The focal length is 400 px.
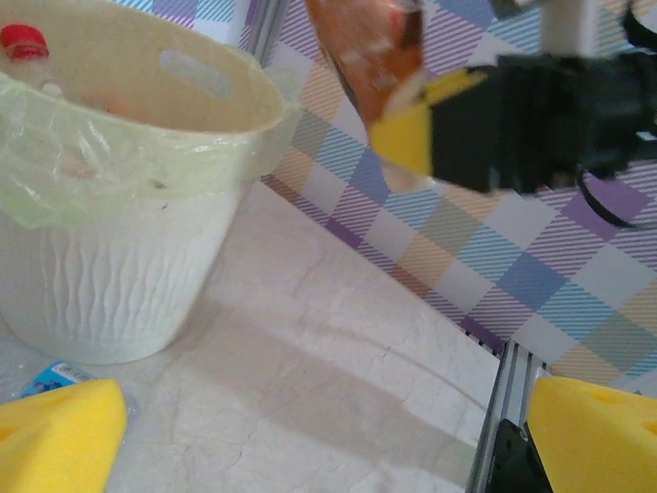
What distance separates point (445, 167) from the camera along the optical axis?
0.656 ft

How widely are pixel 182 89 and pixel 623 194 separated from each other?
63.4 cm

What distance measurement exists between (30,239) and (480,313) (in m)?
0.743

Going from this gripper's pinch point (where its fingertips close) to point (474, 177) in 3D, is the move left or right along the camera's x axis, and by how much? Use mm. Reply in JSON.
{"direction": "right", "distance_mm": 74}

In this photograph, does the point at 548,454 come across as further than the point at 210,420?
No

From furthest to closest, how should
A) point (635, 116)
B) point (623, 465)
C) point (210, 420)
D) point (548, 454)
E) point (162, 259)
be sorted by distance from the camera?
point (210, 420)
point (162, 259)
point (635, 116)
point (548, 454)
point (623, 465)

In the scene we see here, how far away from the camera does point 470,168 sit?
197 millimetres

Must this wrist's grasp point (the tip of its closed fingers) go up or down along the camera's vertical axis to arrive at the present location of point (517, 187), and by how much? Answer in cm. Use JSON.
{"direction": "up", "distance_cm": 6.6}

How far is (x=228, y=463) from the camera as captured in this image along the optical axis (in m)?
0.409

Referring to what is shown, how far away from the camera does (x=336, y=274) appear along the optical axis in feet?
2.359

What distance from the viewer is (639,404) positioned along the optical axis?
7.5cm

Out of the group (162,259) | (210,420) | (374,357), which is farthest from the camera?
(374,357)

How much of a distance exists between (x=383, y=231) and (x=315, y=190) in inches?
6.92

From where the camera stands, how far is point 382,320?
2.214ft

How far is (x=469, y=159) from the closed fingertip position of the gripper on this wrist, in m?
0.147

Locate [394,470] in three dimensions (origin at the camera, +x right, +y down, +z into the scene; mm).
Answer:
(86, 266, 476)

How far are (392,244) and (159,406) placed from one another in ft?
1.821

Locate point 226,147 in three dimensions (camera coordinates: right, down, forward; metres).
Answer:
(-0.070, -0.073, 0.292)

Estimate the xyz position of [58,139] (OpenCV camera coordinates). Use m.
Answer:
(-0.159, -0.065, 0.239)

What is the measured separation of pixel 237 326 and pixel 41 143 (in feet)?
1.165

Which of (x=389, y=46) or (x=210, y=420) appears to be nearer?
(x=389, y=46)

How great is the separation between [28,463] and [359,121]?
2.572 ft

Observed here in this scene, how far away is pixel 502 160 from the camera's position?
0.637 feet

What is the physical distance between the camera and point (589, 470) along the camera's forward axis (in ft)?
0.242

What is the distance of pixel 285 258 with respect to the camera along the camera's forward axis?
69.7 centimetres

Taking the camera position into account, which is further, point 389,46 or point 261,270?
point 261,270

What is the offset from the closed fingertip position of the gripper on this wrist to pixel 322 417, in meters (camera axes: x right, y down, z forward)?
(-0.001, 0.173, 0.399)
